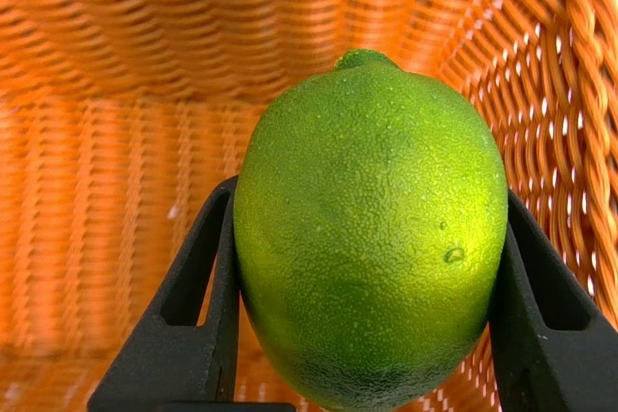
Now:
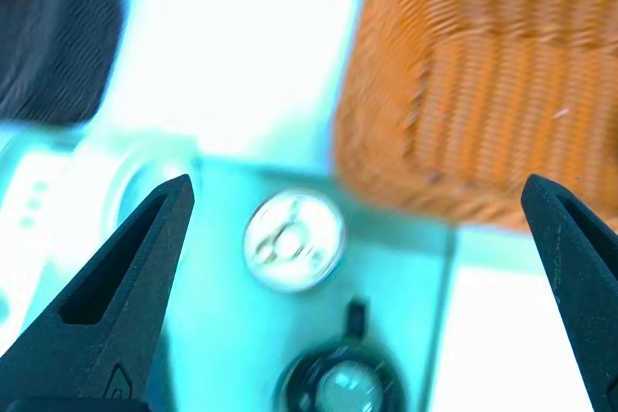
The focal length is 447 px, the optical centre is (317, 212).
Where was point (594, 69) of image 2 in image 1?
[217, 126]
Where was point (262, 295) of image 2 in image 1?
out of view
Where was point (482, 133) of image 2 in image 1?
[66, 269]
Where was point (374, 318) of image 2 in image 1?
out of view
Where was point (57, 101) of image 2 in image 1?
out of view
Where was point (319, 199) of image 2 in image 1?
out of view
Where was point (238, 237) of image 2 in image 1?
out of view
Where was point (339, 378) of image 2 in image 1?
out of view
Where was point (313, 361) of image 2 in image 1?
out of view
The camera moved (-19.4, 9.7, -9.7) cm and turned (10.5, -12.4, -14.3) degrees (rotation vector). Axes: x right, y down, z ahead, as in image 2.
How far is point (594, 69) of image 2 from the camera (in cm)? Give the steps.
Same point in image 1: (217, 126)
Lens distortion: small
With the camera's turn undone = (217, 126) rotated by (-10.5, 12.4, 14.3) degrees = (329, 200)
Parallax in x = 329 − 594 = -265 px
Pixels from centre = 329 − 317 = 12 px
Depth = (focal length × move right − pixels from centre × move ahead) ÷ parallax = (447 × (-19.4) − 12 × (-9.7)) ÷ (-265) = (-8671.8 − (-116.4)) ÷ (-265) = -8555.4 ÷ (-265) = 32.3 cm
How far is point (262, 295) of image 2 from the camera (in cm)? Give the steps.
Same point in image 1: out of view, so can't triangulate
Depth ≈ 32.4 cm
